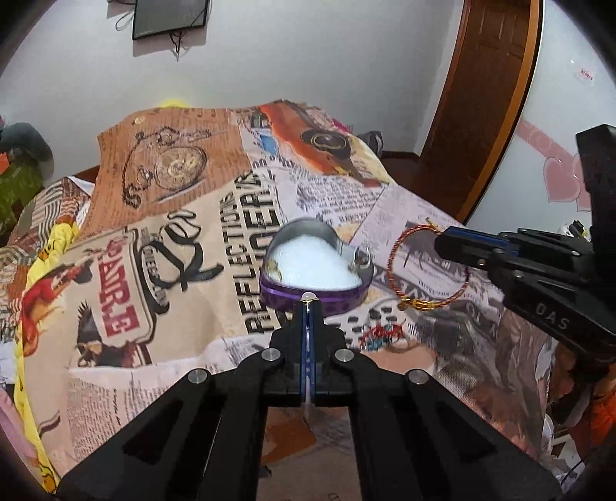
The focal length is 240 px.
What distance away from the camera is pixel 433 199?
164.3cm

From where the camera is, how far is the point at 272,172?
0.417 metres

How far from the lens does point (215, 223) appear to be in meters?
0.256

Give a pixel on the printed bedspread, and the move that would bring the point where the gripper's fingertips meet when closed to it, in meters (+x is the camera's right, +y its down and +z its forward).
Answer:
(173, 269), offset (-0.150, -0.011, 0.100)

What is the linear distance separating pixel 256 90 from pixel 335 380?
4.865 feet

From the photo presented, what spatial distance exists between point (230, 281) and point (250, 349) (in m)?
0.068

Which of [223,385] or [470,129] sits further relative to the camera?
[470,129]

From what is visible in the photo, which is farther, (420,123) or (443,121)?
(420,123)

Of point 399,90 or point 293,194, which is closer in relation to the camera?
point 293,194

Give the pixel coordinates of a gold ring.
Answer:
(308, 295)

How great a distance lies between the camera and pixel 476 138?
1355 millimetres

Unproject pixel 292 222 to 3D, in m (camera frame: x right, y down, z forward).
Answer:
(-0.017, -0.026, 0.239)

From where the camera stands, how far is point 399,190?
14.81 inches

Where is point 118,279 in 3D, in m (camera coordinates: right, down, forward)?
(-0.199, 0.032, 0.186)

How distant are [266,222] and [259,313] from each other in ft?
0.395

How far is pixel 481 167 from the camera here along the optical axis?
4.619ft

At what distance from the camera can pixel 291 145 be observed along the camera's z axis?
23.78 inches

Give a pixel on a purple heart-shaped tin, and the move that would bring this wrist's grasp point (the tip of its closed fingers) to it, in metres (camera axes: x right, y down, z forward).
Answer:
(348, 303), offset (0.034, 0.011, 0.064)

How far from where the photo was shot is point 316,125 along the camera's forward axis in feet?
2.200

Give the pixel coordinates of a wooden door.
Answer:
(489,96)

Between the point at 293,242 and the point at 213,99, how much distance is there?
1.299 meters
